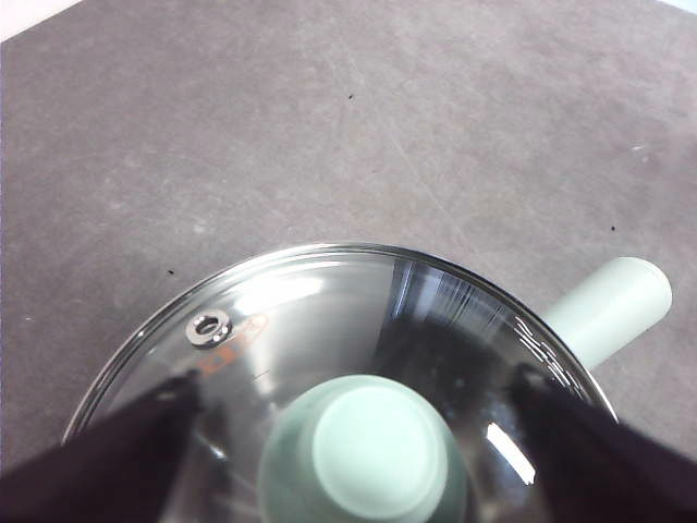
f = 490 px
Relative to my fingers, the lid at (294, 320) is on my left.
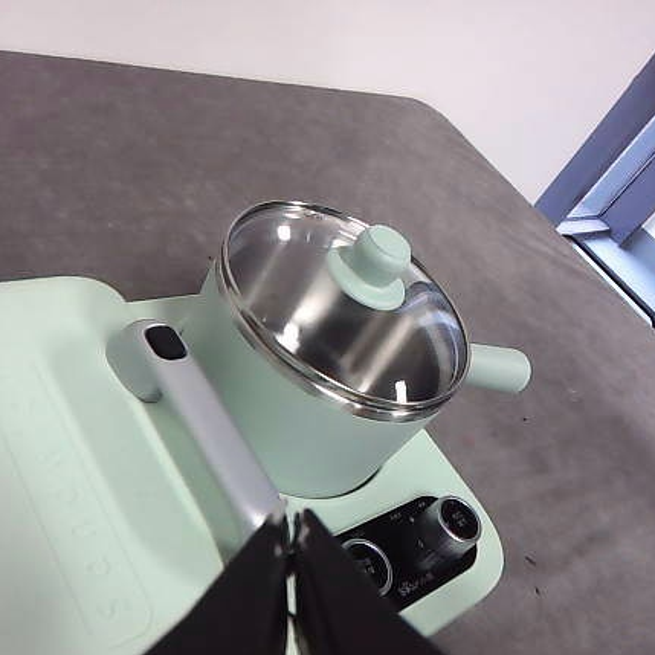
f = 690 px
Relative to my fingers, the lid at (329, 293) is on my right.
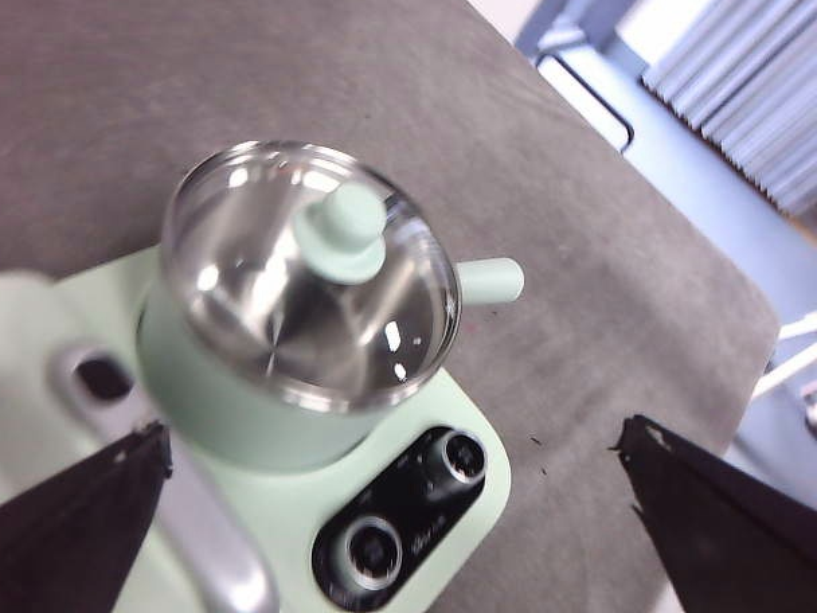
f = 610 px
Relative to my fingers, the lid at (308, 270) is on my left.
